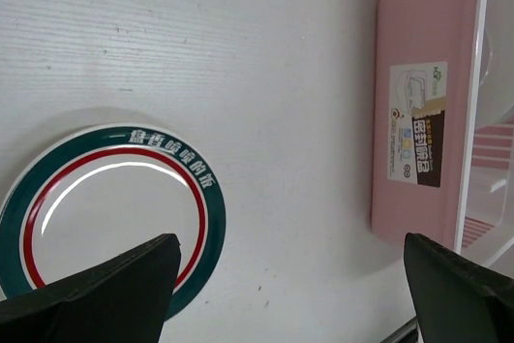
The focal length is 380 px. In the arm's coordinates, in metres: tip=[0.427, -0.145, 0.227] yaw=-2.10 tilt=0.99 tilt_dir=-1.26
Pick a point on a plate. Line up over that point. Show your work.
Plate: pixel (112, 187)
Spot straight below the gripper: (105, 182)
Offset right in the picture ≈ 0.005 m
Offset up in the picture ≈ -0.004 m
Picture right, in the arm's axes = (cos(yaw), sin(yaw)) = (cos(-2.10), sin(-2.10)) = (-0.505, -0.863)
Picture up, in the arm's axes = (-sin(yaw), cos(yaw)) = (0.863, -0.505)
Move = offset right · picture right + offset up · picture up = 0.005 · (-0.505, -0.863) + (-0.004) · (0.863, -0.505) = (-0.006, -0.002) m
Goal = tip + move = (0.427, -0.145) + (-0.006, -0.002) = (0.421, -0.147) m
Length of the move = √((-0.006)² + (-0.002)²) = 0.006 m
Lined up to begin with (within 0.02 m)? 0.006 < 0.02, so yes
